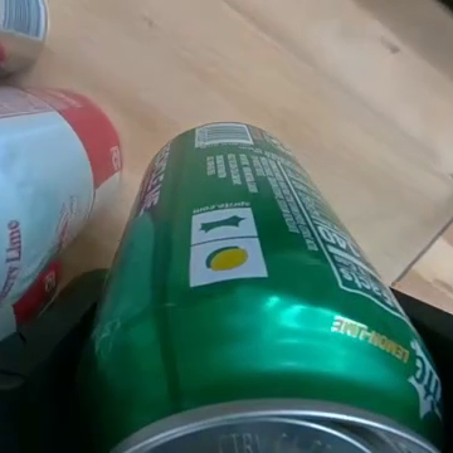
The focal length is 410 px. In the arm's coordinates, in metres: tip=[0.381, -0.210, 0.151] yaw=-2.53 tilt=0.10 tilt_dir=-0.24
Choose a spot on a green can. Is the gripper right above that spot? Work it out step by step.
Green can: at (257, 356)
Spot straight below the gripper: (247, 295)
Error right in the image ~ 0.000 m
Error up in the image ~ 0.014 m (as if seen from straight overhead; perspective puts the point's pixel below the landing spot)
Image right, in the arm's axes = (cos(yaw), sin(yaw)) = (cos(-2.53), sin(-2.53)) = (-0.819, -0.574)
Image up, in the arm's axes = (-sin(yaw), cos(yaw)) = (0.574, -0.819)
Move = error right * image right + error up * image up = 0.000 * (-0.819, -0.574) + 0.014 * (0.574, -0.819) = (0.008, -0.011) m
Goal = tip + move = (0.381, -0.210) + (0.008, -0.011) = (0.389, -0.221) m
Length of the move = sqrt(0.008**2 + (-0.011)**2) = 0.014 m
Lined up (within 0.02 m)? 0.014 < 0.02, so yes
